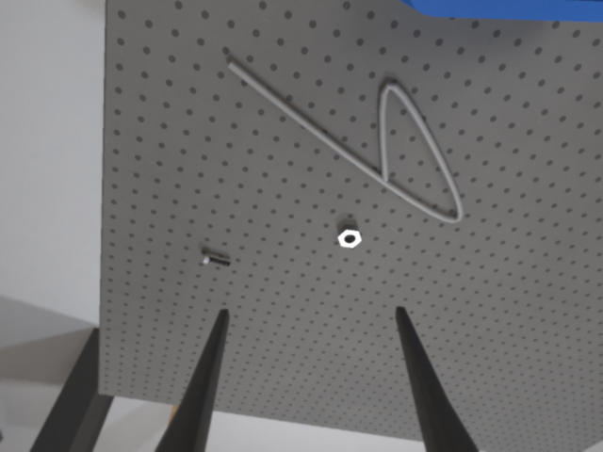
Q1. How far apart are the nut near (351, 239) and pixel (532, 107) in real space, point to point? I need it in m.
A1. 0.152 metres.

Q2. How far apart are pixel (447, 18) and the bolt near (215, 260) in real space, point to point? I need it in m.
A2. 0.235 metres.

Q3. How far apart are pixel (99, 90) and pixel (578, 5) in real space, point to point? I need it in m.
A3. 1.088 metres.

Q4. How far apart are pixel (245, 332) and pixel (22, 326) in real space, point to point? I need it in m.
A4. 1.665 metres.

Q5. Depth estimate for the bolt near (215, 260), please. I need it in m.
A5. 0.313 metres.

